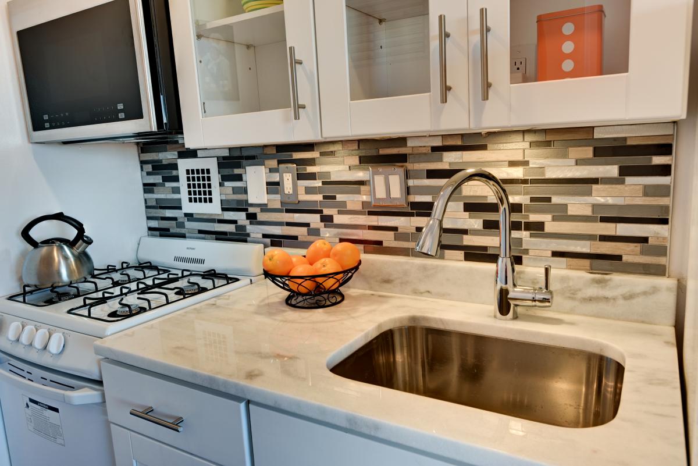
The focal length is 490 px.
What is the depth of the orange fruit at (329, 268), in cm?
134.4
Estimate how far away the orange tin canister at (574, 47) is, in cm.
91.8
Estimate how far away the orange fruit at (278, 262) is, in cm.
136.7
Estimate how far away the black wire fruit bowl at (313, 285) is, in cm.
136.1
